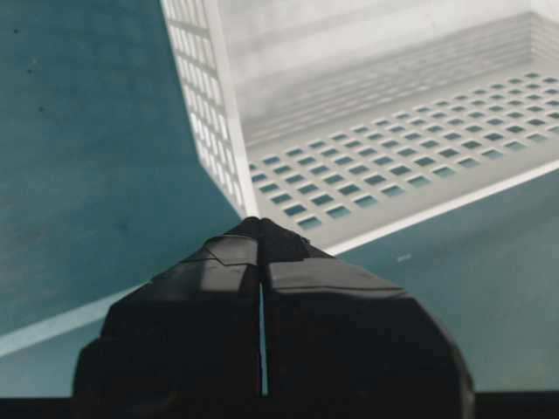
> Find the basket and give the pixel. If it isn't there, say can't see it.
(393, 167)
> If I'm looking through this camera, how far away is the surface at (489, 376)?
The depth of the surface at (489, 376) is 520 mm.
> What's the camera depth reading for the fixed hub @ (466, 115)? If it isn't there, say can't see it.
can't see it
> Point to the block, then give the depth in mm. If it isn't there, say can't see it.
can't see it
